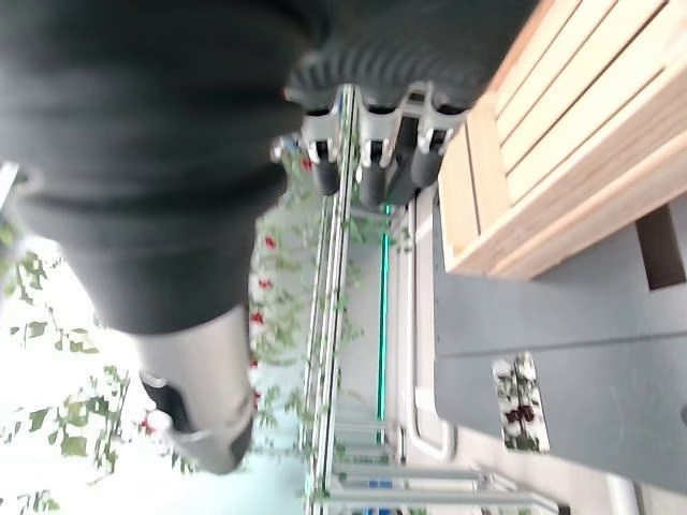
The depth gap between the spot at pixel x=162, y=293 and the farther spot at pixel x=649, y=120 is 16 centimeters.
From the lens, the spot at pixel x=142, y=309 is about 6 centimeters away.
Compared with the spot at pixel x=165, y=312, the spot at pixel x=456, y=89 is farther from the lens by 3 centimeters.
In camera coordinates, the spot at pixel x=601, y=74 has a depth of 34 centimeters.
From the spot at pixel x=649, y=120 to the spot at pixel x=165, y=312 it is 31 centimeters.
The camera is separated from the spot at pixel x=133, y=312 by 6 centimeters.
